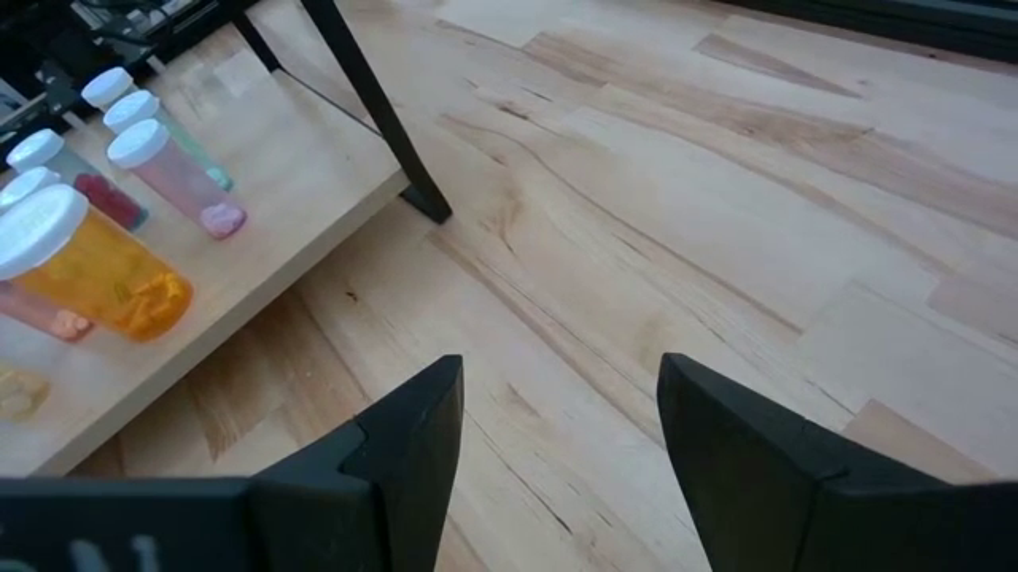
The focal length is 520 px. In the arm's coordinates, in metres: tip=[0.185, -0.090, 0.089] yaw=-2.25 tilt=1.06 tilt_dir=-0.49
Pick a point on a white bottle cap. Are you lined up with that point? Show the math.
White bottle cap: pixel (135, 145)
Going straight down, the gripper lands at: (632, 506)
Gap right in the image ≈ -0.187 m
Gap up in the image ≈ 0.144 m
Image right, in the arm's axes = (cos(yaw), sin(yaw)) = (cos(-2.25), sin(-2.25)) = (-0.628, -0.778)
Image up, in the arm's axes = (-sin(yaw), cos(yaw)) = (0.778, -0.628)
Move = gap right × image right + gap up × image up = -0.187 × (-0.628, -0.778) + 0.144 × (0.778, -0.628) = (0.229, 0.055) m
New position = tip + move = (0.185, -0.090) + (0.229, 0.055) = (0.414, -0.035) m
Distance to move = √(0.229² + 0.055²) = 0.236 m
Lined up (within 0.02 m)? 0.236 ≥ 0.02, so no
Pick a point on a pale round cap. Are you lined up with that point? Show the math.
Pale round cap: pixel (37, 150)
Going straight down, the gripper lands at: (632, 506)
Gap right in the image ≈ -0.266 m
Gap up in the image ≈ 0.170 m
Image right, in the arm's axes = (cos(yaw), sin(yaw)) = (cos(-2.25), sin(-2.25)) = (-0.628, -0.778)
Image up, in the arm's axes = (-sin(yaw), cos(yaw)) = (0.778, -0.628)
Move = gap right × image right + gap up × image up = -0.266 × (-0.628, -0.778) + 0.170 × (0.778, -0.628) = (0.299, 0.100) m
New position = tip + move = (0.185, -0.090) + (0.299, 0.100) = (0.484, 0.010) m
Distance to move = √(0.299² + 0.100²) = 0.315 m
Lined up (within 0.02 m)? 0.315 ≥ 0.02, so no
